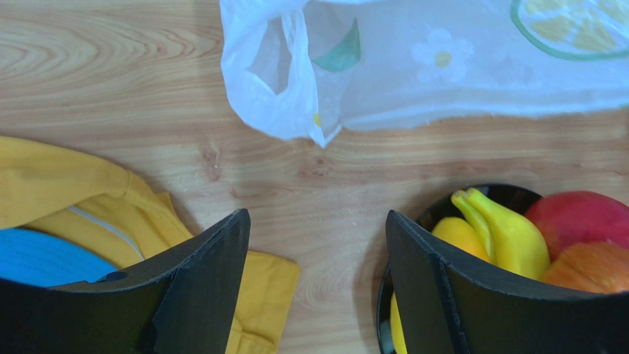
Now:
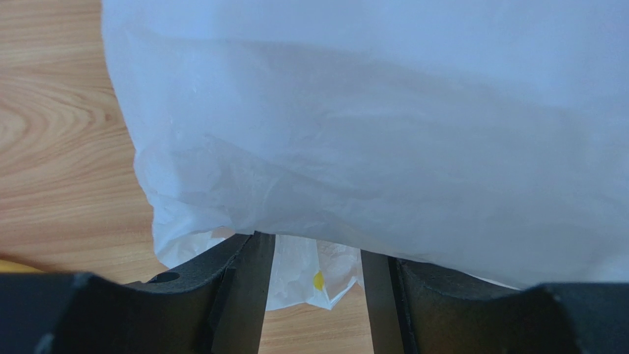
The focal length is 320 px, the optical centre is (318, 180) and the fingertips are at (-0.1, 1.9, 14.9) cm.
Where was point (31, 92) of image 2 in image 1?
[103, 28]
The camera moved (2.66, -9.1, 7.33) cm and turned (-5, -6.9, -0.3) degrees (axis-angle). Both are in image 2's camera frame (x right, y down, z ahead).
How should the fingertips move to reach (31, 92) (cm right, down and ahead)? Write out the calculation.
In image 1: (103, 28)
Lens distortion: small
Corrected for the turn = (103, 28) rotated by (5, 6.9, 0.3) degrees = (148, 4)
Disparity in x = 148 - 31 = 117 px
Pixels from centre = 148 - 318 = -170 px
Depth = (focal length * move right - pixels from centre * move ahead) / disparity = (320 * 2.66 - (-170) * 7.33) / 117 = (851.2 - (-1246.1)) / 117 = 2097.3 / 117 = 17.9 cm
Right of the camera ≈ -16.3 cm
Down from the camera ≈ -4.9 cm
From the fingertips = (right, down, depth) - fingertips = (-16.3, -4.9, 17.9) - (-0.1, 1.9, 14.9) = (-16.2, -6.8, 3.0) cm
Would the fingertips close on that exact spot? no
